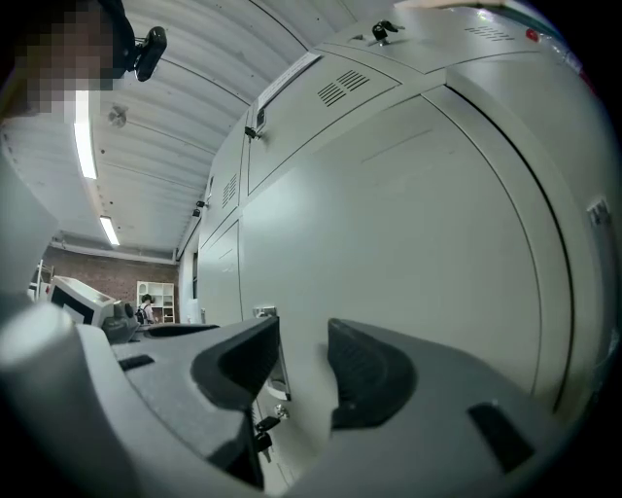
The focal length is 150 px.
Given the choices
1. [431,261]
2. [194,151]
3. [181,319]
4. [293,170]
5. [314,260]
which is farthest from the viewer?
[181,319]

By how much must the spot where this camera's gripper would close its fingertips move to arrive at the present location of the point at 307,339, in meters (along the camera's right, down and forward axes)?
(0.010, 0.027, 0.010)

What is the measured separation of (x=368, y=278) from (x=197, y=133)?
1.972m

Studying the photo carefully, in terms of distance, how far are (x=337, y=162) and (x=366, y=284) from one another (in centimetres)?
11.1

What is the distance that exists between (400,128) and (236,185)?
0.949ft

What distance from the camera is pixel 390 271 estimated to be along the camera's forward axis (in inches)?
3.39

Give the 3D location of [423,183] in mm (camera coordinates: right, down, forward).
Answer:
(79, -43, 77)

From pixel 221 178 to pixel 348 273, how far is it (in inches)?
17.32

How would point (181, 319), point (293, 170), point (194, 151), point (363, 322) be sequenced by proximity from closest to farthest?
point (363, 322) < point (293, 170) < point (194, 151) < point (181, 319)

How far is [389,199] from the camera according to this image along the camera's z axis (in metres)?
0.092

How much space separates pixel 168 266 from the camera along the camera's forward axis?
3.152 meters

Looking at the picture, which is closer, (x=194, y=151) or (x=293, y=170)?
(x=293, y=170)

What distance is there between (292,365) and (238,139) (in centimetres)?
51.4

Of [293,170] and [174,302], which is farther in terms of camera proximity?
[174,302]

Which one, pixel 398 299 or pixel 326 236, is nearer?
pixel 398 299

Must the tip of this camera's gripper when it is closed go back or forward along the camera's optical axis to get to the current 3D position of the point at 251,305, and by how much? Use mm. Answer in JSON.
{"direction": "forward", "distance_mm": 72}

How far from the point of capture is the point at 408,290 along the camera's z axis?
0.077 metres

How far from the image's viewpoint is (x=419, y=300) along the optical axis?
0.236ft

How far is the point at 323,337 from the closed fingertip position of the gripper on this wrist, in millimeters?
31

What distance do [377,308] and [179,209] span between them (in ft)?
10.032

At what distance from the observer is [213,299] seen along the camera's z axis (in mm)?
276

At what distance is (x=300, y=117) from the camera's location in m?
0.176

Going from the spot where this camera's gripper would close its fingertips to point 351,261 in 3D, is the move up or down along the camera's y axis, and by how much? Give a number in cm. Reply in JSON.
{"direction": "up", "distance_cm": 4.4}

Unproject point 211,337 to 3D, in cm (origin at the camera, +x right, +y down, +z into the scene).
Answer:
(-4.9, 4.6, 6.3)

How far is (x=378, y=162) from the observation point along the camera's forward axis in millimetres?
99

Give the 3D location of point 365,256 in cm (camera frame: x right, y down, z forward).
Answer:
(4.3, 0.5, 9.9)

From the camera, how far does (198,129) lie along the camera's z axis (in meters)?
1.070
